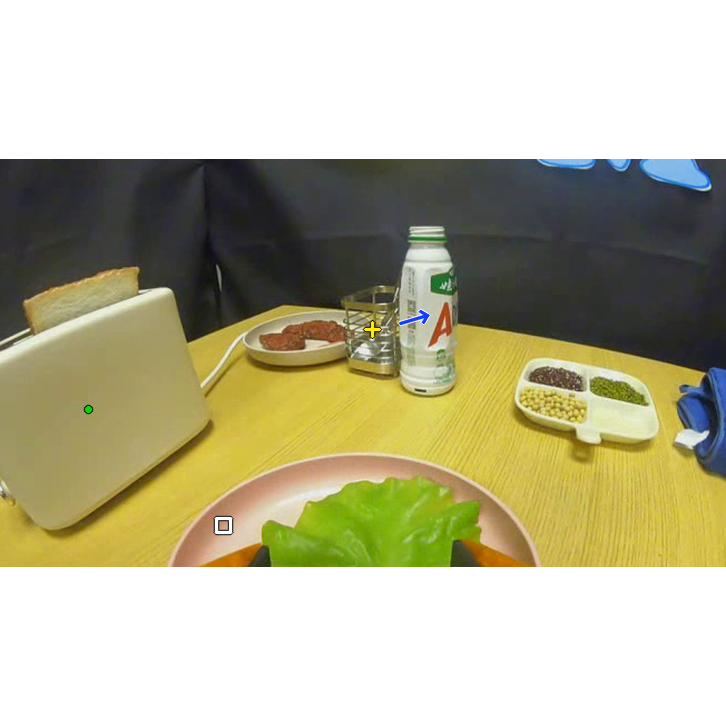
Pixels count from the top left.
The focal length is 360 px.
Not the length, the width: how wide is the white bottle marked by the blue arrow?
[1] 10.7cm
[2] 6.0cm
2
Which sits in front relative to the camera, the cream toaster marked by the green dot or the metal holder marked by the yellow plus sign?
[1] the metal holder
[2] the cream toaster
2
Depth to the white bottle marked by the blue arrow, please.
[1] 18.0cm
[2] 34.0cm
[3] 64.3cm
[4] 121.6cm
2
